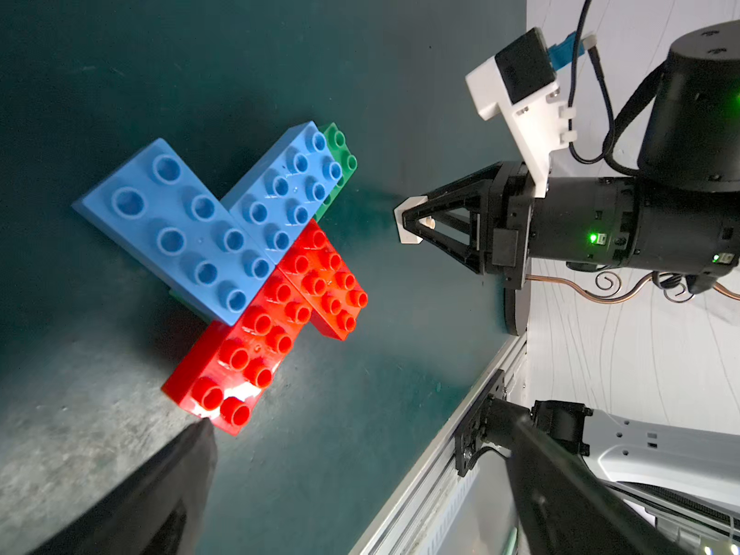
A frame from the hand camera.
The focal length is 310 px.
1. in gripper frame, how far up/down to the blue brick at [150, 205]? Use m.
In the gripper's own frame, the vertical correction needed to align with the blue brick at [150, 205] is 0.060 m up.
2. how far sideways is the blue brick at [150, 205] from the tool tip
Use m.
Roughly 0.071 m to the left for the blue brick at [150, 205].
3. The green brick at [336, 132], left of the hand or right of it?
Left, as far as I can tell.
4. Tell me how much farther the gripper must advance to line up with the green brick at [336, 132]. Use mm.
About 130 mm.
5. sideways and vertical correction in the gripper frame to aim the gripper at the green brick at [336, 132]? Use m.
In gripper coordinates, pointing the fingers straight at the green brick at [336, 132] calls for a shift of 0.016 m to the left and 0.074 m up.
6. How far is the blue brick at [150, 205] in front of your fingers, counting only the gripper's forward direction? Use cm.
The blue brick at [150, 205]: 3.9 cm.
